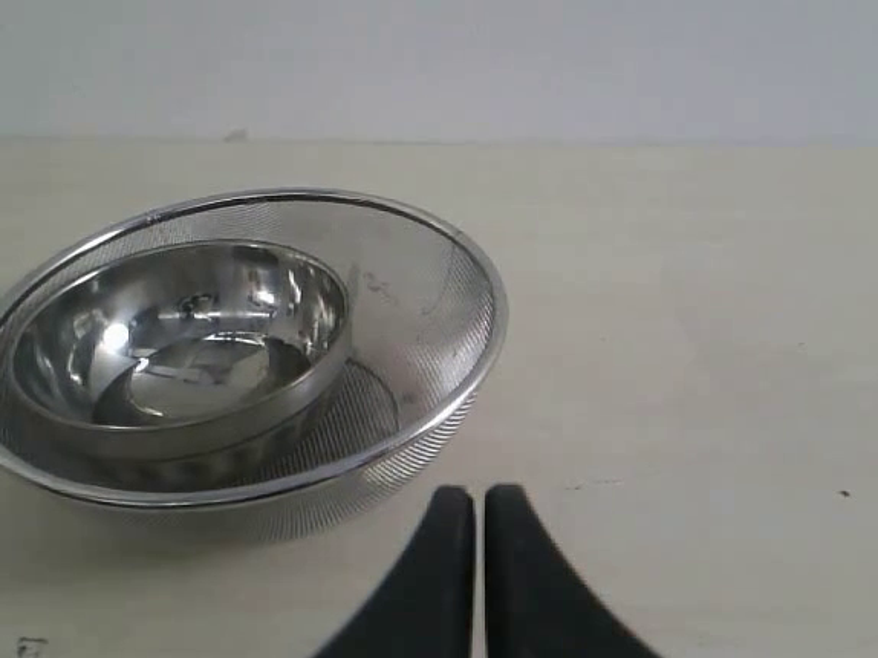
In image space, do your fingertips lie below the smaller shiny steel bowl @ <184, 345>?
Yes
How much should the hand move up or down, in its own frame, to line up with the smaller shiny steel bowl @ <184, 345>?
4.6 cm down
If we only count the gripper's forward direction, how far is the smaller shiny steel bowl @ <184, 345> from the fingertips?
~20.8 cm
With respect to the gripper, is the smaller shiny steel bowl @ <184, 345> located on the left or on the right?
Left
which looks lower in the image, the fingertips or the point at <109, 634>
The point at <109, 634>
